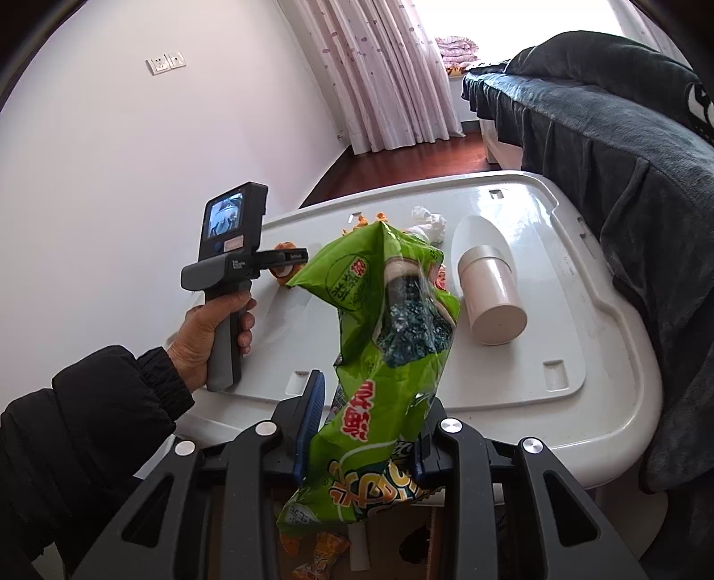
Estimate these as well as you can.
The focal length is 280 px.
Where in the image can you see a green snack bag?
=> x=388, y=357
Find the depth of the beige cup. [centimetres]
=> 18.2 cm
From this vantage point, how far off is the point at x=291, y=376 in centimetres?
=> 25.8 cm
